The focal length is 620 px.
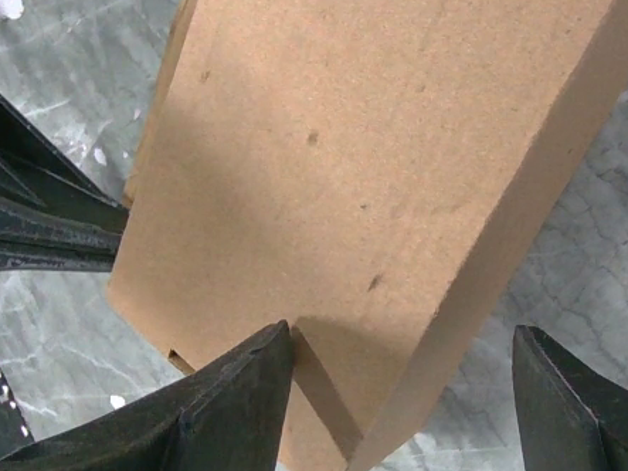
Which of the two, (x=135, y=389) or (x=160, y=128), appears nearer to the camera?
(x=160, y=128)

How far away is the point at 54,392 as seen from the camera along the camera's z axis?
12.31 inches

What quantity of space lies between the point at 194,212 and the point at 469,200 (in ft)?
0.25

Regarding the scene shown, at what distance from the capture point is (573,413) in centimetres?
8.3

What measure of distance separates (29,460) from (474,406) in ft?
0.45

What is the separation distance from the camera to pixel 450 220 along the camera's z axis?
0.406ft

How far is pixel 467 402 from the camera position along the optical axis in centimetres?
18.3

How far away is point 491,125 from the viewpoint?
116 mm

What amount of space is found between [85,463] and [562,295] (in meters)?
0.13

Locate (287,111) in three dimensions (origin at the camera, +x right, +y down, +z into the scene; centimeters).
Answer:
(-0.5, -2.8, 14.5)

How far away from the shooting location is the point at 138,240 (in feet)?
0.59

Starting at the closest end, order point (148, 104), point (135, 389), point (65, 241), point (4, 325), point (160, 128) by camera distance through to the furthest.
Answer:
point (160, 128) < point (65, 241) < point (148, 104) < point (135, 389) < point (4, 325)

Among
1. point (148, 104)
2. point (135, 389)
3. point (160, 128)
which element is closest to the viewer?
point (160, 128)

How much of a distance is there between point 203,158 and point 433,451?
11.4 centimetres

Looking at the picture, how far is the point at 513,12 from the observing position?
0.363 feet

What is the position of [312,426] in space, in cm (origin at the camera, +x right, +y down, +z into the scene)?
(0.0, 4.7, 15.1)

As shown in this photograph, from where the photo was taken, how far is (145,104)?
250 mm

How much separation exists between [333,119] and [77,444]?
83 mm

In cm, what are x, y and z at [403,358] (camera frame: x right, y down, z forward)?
(2.0, 2.7, 13.4)

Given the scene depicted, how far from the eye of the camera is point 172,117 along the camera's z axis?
16.7cm

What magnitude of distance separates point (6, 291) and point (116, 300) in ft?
0.53

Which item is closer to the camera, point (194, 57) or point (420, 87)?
point (420, 87)
